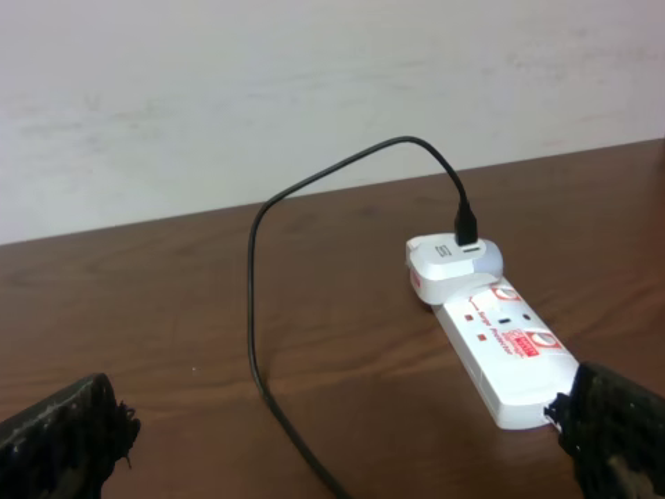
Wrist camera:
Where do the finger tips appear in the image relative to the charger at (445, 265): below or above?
In the image, the finger tips are below the charger at (445, 265).
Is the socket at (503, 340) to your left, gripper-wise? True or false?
False
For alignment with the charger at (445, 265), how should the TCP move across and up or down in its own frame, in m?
The gripper should go 0.085 m right and 0.085 m down.
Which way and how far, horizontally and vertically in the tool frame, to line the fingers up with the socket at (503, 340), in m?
The alignment correction needed for the socket at (503, 340) in the tool frame is 0.115 m right and 0.113 m down.
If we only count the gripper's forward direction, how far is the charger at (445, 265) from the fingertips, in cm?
The charger at (445, 265): 23.7 cm.
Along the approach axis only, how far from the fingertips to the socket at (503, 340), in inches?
Around 7.1 in forward.
